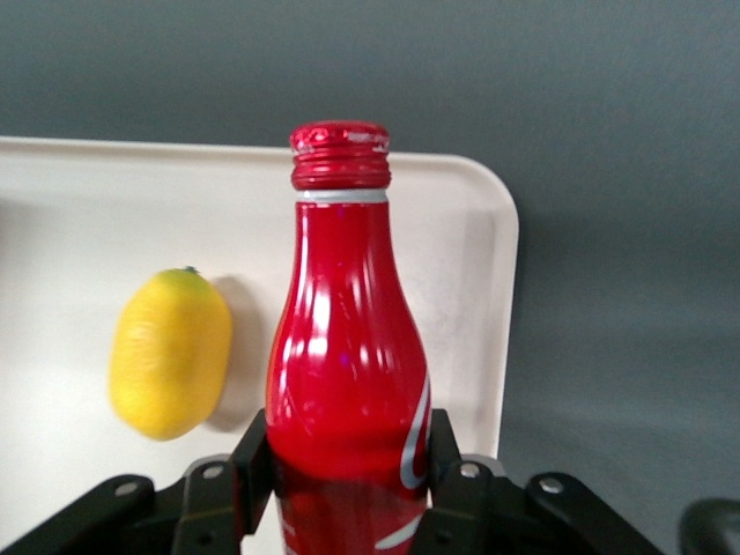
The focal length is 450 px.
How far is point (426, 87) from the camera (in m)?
0.228
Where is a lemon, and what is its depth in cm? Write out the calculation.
Location: (174, 332)
Edges: (157, 439), (183, 269)
Size in the image = √((183 − 157)² + (439 − 269)²) = 172 px
Real size ≈ 7.4 cm
Depth = focal length × real size / size in the image = 450 × 7.4 / 172 = 19.4 cm
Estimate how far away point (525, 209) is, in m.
0.221
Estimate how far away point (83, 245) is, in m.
0.244
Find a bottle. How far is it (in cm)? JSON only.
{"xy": [348, 407], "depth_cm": 10.7}
